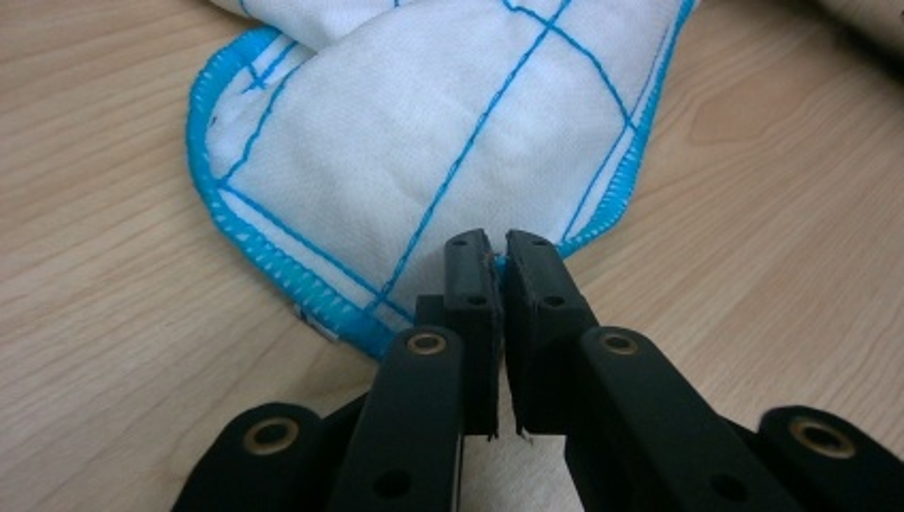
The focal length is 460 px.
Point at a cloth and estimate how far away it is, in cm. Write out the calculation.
Pixel: (425, 120)
Opposite edges: (195, 179), (634, 179)
Span in pixels = 634 - 195 = 439 px
Physical span ≈ 11.8 cm
Depth = focal length × physical span / span in pixels = 460 × 11.8 / 439 = 12.4 cm
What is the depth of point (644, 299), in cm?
12.5
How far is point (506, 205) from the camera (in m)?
0.114
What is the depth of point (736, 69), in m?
0.192
